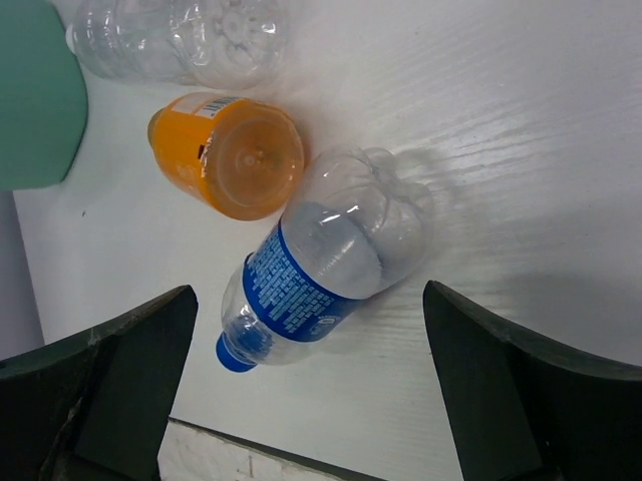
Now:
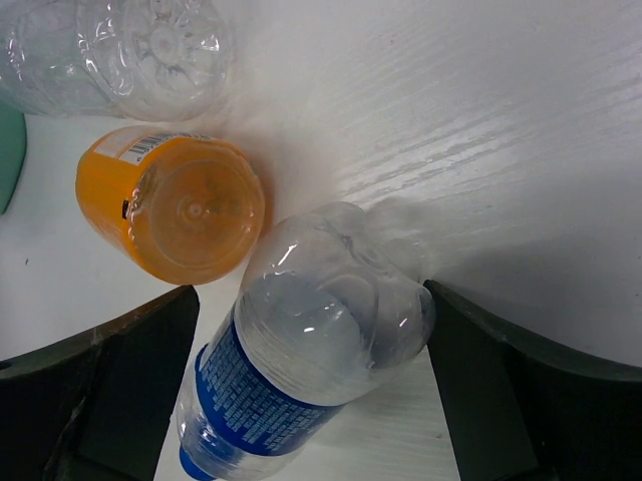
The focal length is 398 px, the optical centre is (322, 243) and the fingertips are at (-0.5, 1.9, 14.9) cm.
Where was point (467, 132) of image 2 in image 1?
[470, 107]
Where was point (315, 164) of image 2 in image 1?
[347, 129]
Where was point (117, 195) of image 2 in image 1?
[194, 142]
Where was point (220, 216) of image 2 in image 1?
[268, 167]
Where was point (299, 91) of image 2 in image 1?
[338, 70]
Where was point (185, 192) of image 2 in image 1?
[244, 145]
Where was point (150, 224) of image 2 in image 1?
[218, 167]
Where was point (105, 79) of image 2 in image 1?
[188, 52]
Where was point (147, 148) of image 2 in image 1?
[219, 107]
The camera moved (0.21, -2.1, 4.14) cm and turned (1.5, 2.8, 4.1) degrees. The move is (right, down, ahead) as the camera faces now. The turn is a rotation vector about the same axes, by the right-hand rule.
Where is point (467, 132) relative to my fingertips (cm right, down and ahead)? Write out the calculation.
Same point in image 1: (470, 107)
Lens distortion: small
With the camera's turn undone = (470, 107) rotated by (-1.5, -2.8, -4.1) degrees = (438, 111)
Parallax in x = 438 - 467 = -29 px
Pixels from centre = 438 - 322 = 116 px
Depth = (focal length * move right - pixels from centre * move ahead) / parallax = (398 * 0.21 - 116 * 4.14) / (-29) = (83.58 - 480.24) / (-29) = -396.66 / (-29) = 13.7 cm
Right of the camera = (x - centre x) * depth / focal length = (467 - 322) * 13.7 / 398 = 5.0 cm
Down from the camera = (y - centre y) * depth / focal length = (132 - 243) * 13.7 / 398 = -3.8 cm
From the fingertips = (right, down, depth) - fingertips = (5.0, -3.8, 13.7) - (-0.5, 1.9, 14.9) = (5.5, -5.7, -1.2) cm
If I closed now, would that point be between the fingertips? no
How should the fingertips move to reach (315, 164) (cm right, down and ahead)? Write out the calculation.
Same point in image 1: (347, 129)
Lens distortion: small
With the camera's turn undone = (347, 129) rotated by (-1.5, -2.8, -4.1) degrees = (320, 140)
Parallax in y = 140 - 164 = -24 px
Pixels from centre = 140 - 243 = -103 px
Depth = (focal length * move down - pixels from centre * move ahead) / parallax = (398 * (-2.1) - (-103) * 4.14) / (-24) = (-835.8 - (-426.42)) / (-24) = -409.38 / (-24) = 17.1 cm
Right of the camera = (x - centre x) * depth / focal length = (315 - 322) * 17.1 / 398 = -0.3 cm
Down from the camera = (y - centre y) * depth / focal length = (164 - 243) * 17.1 / 398 = -3.4 cm
From the fingertips = (right, down, depth) - fingertips = (-0.3, -3.4, 17.1) - (-0.5, 1.9, 14.9) = (0.2, -5.3, 2.2) cm
If I closed now, would that point be between the fingertips? no
